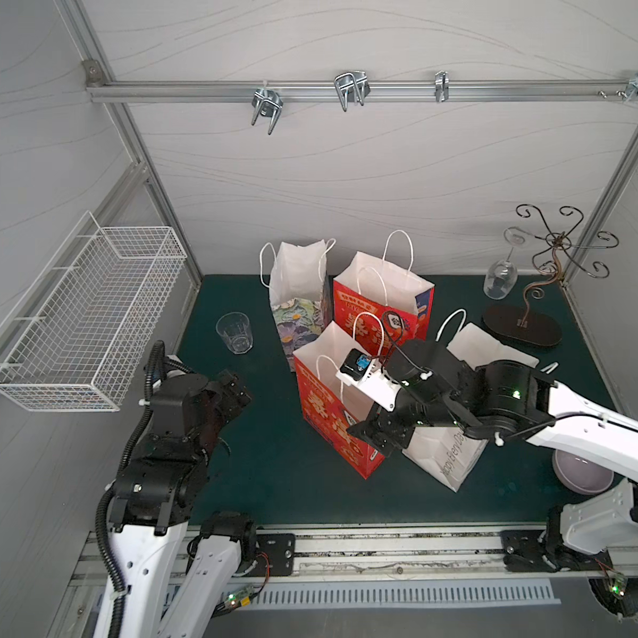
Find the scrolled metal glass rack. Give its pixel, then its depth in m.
(536, 328), 1.086 m
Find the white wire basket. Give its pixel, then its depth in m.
(79, 337), 0.697 m
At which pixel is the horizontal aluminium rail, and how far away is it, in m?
(97, 90), 0.781 m
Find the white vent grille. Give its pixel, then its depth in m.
(403, 595), 0.712 m
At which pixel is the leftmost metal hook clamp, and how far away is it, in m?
(271, 101), 0.809 m
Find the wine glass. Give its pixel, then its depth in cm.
(500, 279), 94.5 cm
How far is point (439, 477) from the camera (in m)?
0.824
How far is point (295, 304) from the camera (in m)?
0.844
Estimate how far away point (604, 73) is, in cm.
82.8
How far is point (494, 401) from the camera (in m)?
0.416
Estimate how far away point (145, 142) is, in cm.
92.1
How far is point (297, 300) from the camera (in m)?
0.835
